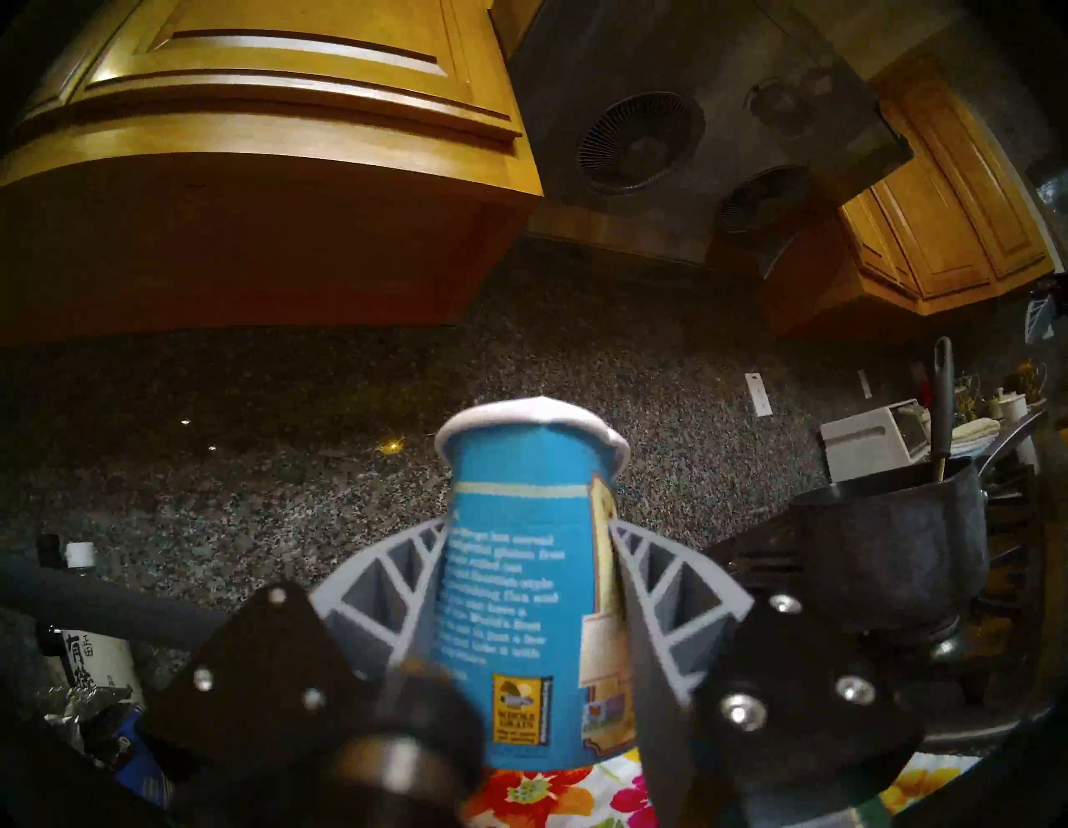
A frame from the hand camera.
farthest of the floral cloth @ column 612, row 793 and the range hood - the range hood
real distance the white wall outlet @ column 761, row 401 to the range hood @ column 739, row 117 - 25.3 in
